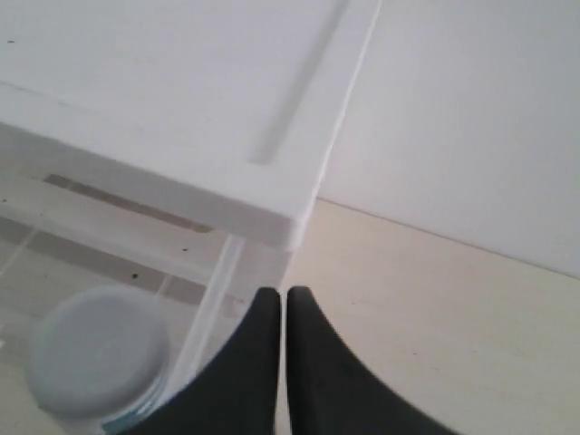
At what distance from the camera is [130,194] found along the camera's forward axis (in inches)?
6.24

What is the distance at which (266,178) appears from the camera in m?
0.157

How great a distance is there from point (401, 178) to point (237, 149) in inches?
12.72

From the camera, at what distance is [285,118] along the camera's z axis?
0.184 metres

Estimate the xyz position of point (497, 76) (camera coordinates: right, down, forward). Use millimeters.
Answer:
(171, -100, 367)

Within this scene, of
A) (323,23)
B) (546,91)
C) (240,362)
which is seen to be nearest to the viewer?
(240,362)

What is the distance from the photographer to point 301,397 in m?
0.082

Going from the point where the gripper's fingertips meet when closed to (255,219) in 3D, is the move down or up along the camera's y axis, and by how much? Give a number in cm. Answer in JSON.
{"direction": "up", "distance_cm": 2.5}

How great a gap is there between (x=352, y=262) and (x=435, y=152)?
5.30 inches

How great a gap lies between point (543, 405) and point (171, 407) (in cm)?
41.8

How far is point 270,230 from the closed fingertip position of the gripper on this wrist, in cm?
3.9

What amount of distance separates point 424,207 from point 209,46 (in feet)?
1.084

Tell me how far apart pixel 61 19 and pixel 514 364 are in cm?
43.2

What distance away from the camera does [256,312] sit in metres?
0.098

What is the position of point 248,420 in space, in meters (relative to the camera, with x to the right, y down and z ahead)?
(-0.005, 0.030, 0.061)

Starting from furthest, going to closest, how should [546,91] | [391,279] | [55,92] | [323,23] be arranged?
1. [391,279]
2. [546,91]
3. [323,23]
4. [55,92]

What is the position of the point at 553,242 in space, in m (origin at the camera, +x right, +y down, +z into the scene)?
(0.276, 0.045, 0.469)

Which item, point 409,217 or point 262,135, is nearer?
point 262,135

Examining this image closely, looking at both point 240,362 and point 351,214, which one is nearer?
point 240,362

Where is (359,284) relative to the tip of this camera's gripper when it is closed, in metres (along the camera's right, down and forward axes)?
(0.070, 0.051, 0.314)

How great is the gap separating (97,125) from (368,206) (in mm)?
374

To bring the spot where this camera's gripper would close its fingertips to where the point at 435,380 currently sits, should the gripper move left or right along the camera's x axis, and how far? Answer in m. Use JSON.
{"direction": "right", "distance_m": 0.125}

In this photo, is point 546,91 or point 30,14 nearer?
point 30,14

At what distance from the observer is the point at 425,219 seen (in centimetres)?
49.0

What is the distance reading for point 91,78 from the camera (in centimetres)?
18.0

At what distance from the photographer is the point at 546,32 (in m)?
0.336

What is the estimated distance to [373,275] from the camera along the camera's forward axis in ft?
1.459
